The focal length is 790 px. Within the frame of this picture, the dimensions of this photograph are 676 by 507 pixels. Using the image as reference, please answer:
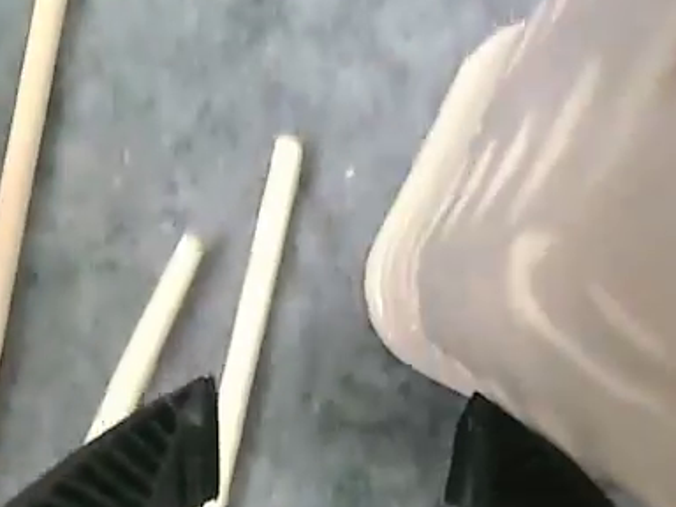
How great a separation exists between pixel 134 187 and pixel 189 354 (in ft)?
0.119

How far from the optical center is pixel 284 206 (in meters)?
0.161

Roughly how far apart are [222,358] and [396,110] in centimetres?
6.2

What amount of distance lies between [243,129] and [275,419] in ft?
0.197

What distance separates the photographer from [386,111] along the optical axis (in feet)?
0.530

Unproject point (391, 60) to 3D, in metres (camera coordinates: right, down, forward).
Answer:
(0.011, -0.039, 0.161)

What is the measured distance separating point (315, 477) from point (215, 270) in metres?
0.048

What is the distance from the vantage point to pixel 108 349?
163 mm

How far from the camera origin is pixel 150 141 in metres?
0.160

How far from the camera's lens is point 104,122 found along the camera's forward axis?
0.526ft

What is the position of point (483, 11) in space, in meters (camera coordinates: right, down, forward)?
(0.029, -0.049, 0.162)

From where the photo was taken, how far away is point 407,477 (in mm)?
166

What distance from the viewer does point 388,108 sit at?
0.530 ft

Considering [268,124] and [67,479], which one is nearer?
[67,479]

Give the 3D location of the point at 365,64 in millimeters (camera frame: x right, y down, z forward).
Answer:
(6, -39, 161)

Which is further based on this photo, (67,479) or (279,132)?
(279,132)

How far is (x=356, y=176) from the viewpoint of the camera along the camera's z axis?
6.38 inches

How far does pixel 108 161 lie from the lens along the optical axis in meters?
0.161

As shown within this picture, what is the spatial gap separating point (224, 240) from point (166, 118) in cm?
2.8

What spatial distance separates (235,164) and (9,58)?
0.052m
